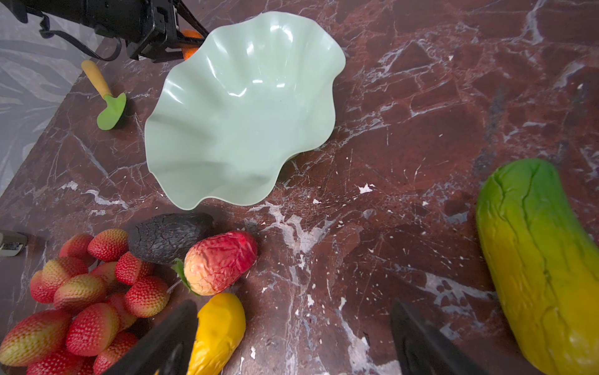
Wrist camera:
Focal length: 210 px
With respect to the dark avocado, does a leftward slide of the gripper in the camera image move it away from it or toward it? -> Toward it.
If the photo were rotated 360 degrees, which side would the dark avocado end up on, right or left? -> Left.
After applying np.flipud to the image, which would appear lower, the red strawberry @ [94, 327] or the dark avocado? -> The dark avocado.
